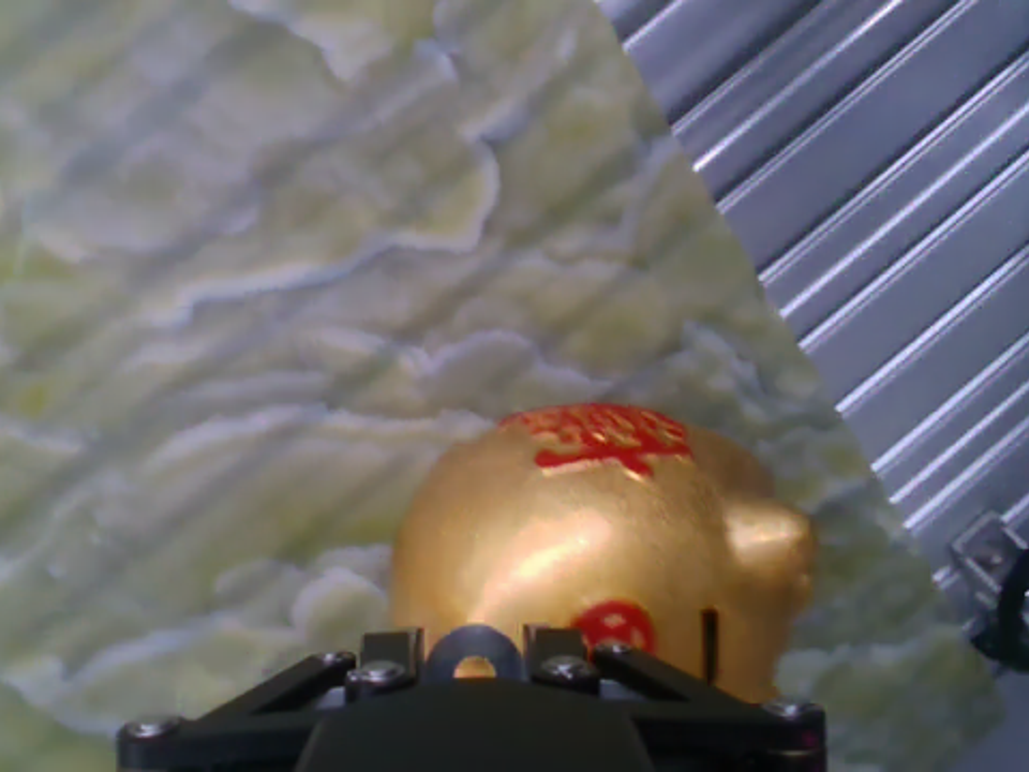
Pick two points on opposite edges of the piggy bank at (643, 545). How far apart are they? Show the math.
Real size ≈ 13.8 cm
Opposite edges: (413, 504), (811, 575)
Size in the image = √((811 - 413)² + (575 - 504)²) = 404 px
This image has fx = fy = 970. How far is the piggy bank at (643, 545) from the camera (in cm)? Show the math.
Depth = focal length · real size / size in the image = 970 · 13.8 / 404 = 33.1 cm
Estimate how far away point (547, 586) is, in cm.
29.9
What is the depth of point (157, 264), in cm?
34.7
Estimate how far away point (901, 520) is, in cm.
47.9
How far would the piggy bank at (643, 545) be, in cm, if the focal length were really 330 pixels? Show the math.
Depth = focal length · real size / size in the image = 330 · 13.8 / 404 = 11.3 cm
